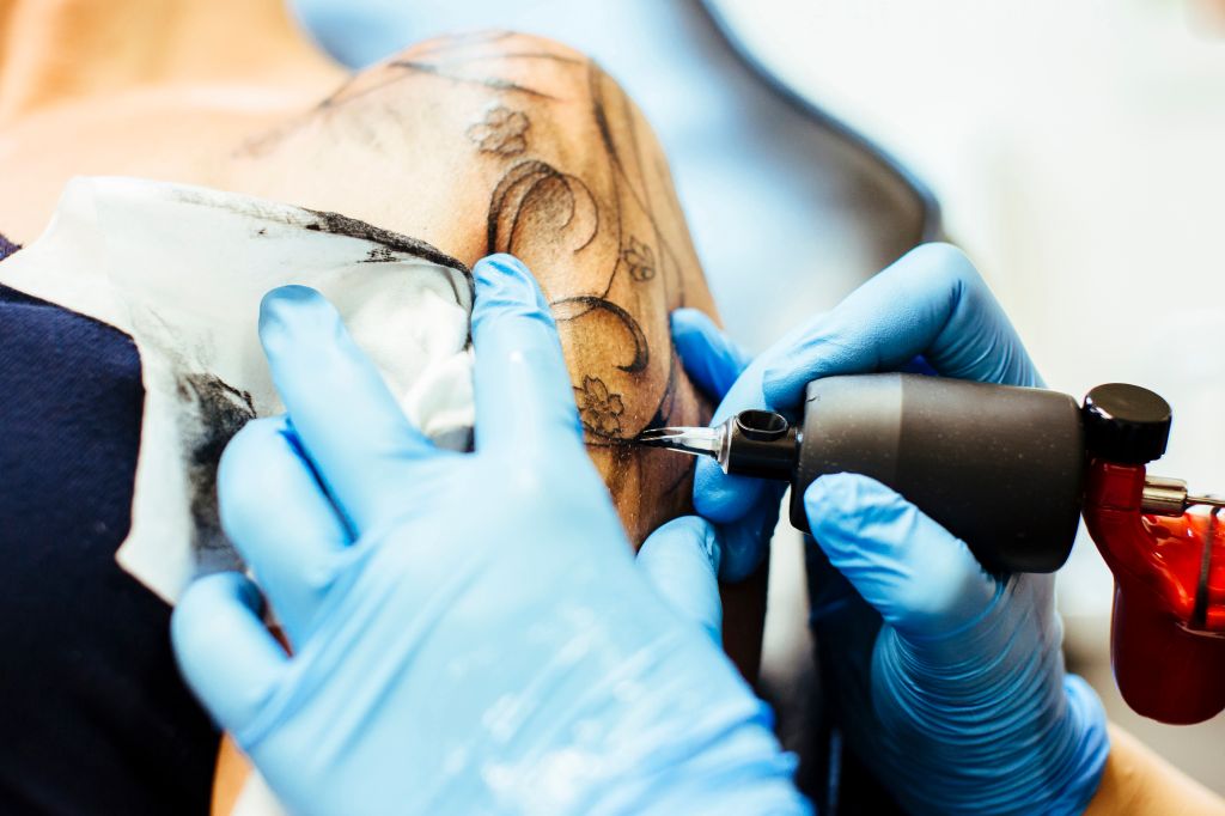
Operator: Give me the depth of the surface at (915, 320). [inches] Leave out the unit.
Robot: 8.9
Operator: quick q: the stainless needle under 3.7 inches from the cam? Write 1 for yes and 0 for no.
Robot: 0
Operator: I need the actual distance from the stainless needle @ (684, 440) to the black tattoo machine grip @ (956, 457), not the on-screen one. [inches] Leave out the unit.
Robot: 2.0
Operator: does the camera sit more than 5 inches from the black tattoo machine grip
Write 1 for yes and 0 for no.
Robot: 1
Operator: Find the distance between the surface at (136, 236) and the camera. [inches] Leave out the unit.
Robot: 7.6
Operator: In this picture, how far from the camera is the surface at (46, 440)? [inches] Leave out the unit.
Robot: 7.5
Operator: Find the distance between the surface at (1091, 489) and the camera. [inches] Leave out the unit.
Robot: 7.8
